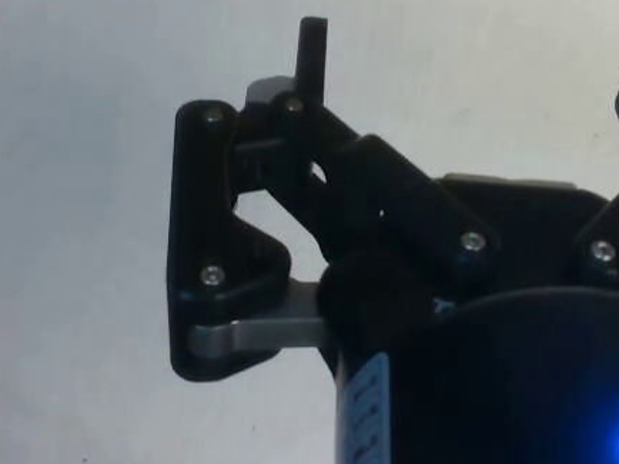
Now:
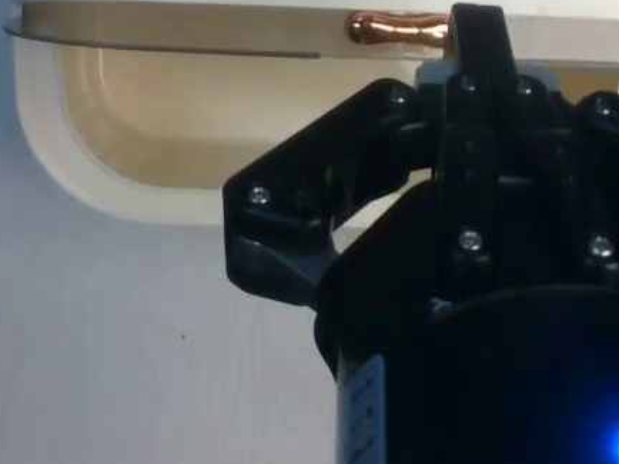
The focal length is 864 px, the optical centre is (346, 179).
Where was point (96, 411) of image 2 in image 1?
[147, 69]
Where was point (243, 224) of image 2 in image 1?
moved
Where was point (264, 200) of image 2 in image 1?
moved
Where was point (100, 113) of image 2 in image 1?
out of view
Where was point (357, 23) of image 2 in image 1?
out of view
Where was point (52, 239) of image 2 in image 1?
out of view
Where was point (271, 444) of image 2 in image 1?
[376, 125]
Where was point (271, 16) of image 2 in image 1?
out of view
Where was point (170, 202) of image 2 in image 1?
out of view
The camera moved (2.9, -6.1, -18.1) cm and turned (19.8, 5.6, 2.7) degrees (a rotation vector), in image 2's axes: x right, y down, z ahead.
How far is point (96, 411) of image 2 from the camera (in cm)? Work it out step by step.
Same point in image 1: (147, 69)
Lens distortion: small
With the camera's turn undone = (147, 69) rotated by (-19.8, -5.6, -2.7) degrees = (52, 385)
Parallax in x = 52 - 96 = -44 px
Pixels from centre = 52 - 346 = -294 px
Depth = (focal length × move right - pixels from centre × move ahead) / parallax = (864 × 2.9 - (-294) × (-18.1)) / (-44) = (2505.6 - 5321.4) / (-44) = -2815.8 / (-44) = 64.0 cm
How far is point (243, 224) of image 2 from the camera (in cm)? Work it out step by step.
Same point in image 1: it moved, so can't triangulate
Depth by eye ≈ 15.7 cm
